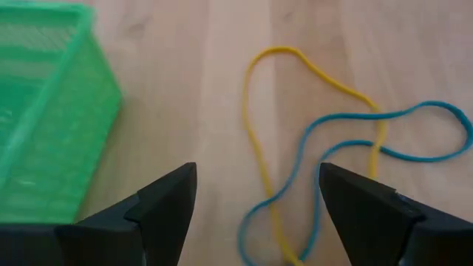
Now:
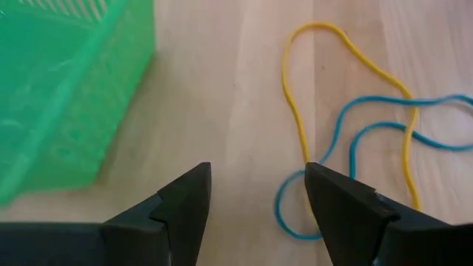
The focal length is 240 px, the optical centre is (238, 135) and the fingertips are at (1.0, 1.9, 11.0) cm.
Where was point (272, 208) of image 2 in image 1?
[235, 241]
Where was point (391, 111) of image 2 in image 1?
[358, 129]
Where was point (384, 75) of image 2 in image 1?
[348, 91]
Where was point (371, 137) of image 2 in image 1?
[336, 158]
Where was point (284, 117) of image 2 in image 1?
[247, 148]
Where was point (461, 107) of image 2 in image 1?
[436, 115]
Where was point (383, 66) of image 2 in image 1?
[347, 82]
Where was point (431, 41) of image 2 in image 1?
[397, 48]
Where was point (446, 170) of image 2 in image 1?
[423, 185]
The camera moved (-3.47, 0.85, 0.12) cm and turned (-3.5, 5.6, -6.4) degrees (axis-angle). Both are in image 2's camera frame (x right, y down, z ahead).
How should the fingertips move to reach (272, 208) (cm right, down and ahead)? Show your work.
In image 1: (235, 241)
Lens distortion: small
Corrected for the turn = (235, 241) rotated by (3.5, -5.6, 6.4) degrees = (201, 222)
Disparity in x = 201 - 272 = -71 px
Pixels from centre = 201 - 238 = -37 px
Depth = (focal length × move right - pixels from centre × move ahead) / disparity = (240 × (-3.47) - (-37) × 0.12) / (-71) = (-832.8 - (-4.44)) / (-71) = -828.36 / (-71) = 11.7 cm
Right of the camera = (x - centre x) × depth / focal length = (272 - 238) × 11.7 / 240 = 1.7 cm
Down from the camera = (y - centre y) × depth / focal length = (208 - 135) × 11.7 / 240 = 3.6 cm
From the fingertips = (right, down, depth) - fingertips = (1.7, 3.6, 11.7) - (1.0, 1.9, 11.0) = (0.7, 1.7, 0.7) cm
If I closed now, would that point be between the fingertips? no
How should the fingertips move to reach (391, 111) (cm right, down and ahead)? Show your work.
In image 1: (358, 129)
Lens distortion: small
Corrected for the turn = (358, 129) rotated by (3.5, -5.6, 6.4) degrees = (331, 126)
Disparity in x = 331 - 391 = -60 px
Pixels from centre = 331 - 238 = 93 px
Depth = (focal length × move right - pixels from centre × move ahead) / disparity = (240 × (-3.47) - 93 × 0.12) / (-60) = (-832.8 - 11.16) / (-60) = -843.96 / (-60) = 14.1 cm
Right of the camera = (x - centre x) × depth / focal length = (391 - 238) × 14.1 / 240 = 9.0 cm
Down from the camera = (y - centre y) × depth / focal length = (111 - 135) × 14.1 / 240 = -1.4 cm
From the fingertips = (right, down, depth) - fingertips = (9.0, -1.4, 14.1) - (1.0, 1.9, 11.0) = (8.0, -3.3, 3.1) cm
If I closed now, would that point be between the fingertips? no
